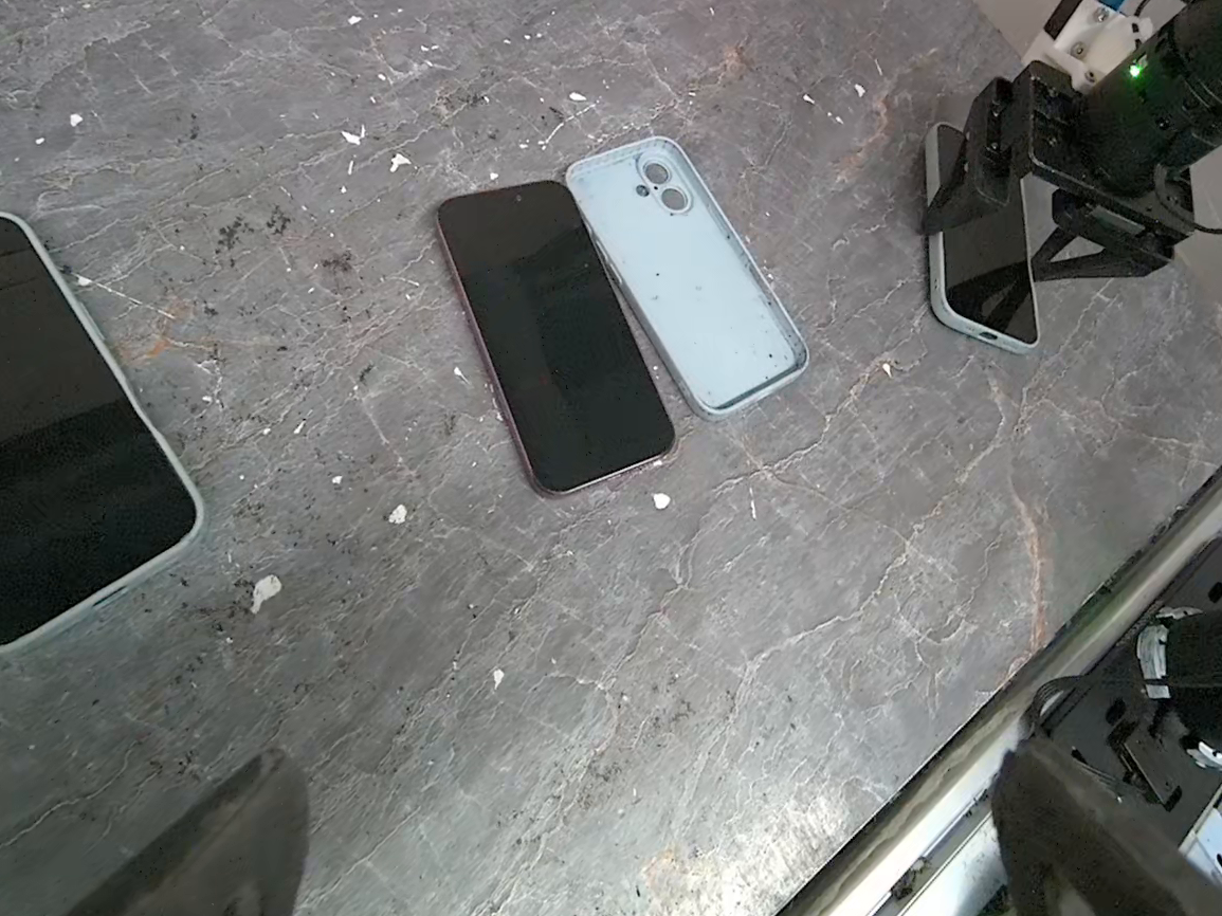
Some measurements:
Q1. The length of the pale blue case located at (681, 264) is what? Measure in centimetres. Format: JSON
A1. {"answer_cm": 15.3}

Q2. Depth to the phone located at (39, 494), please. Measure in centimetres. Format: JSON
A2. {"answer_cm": 24.2}

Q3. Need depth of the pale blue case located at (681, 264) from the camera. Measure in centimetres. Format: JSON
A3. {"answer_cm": 38.0}

